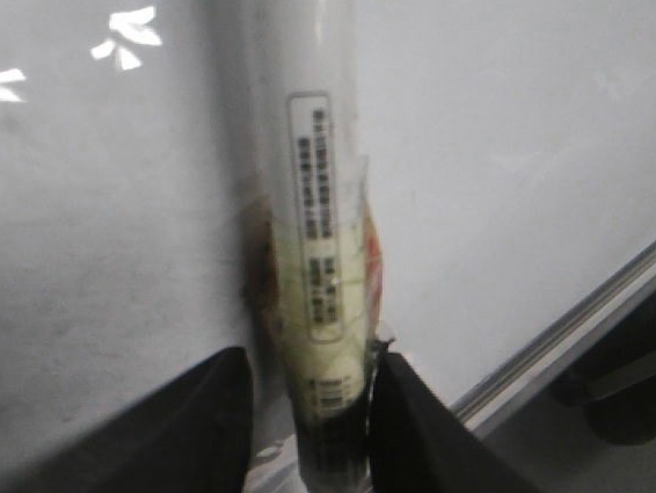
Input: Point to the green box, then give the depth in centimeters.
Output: I can't answer that: there isn't a green box in the photo.
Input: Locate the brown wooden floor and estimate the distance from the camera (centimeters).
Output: I can't see the brown wooden floor here.
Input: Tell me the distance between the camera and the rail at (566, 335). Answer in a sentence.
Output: In this image, the depth of the rail at (566, 335) is roughly 19.3cm.
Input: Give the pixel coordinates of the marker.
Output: (318, 208)
